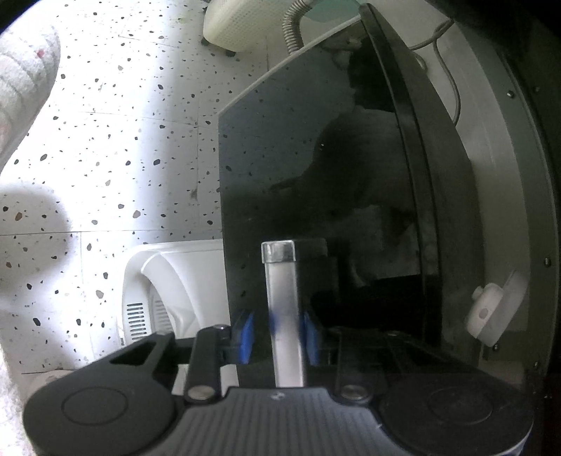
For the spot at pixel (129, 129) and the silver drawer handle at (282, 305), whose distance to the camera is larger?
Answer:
the spot at pixel (129, 129)
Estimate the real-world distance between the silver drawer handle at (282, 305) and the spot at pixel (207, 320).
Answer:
18.0 centimetres
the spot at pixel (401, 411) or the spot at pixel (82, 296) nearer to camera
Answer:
the spot at pixel (401, 411)
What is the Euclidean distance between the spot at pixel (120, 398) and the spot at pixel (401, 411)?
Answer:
6.6 centimetres
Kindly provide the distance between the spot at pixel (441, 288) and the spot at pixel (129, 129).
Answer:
67.9 centimetres
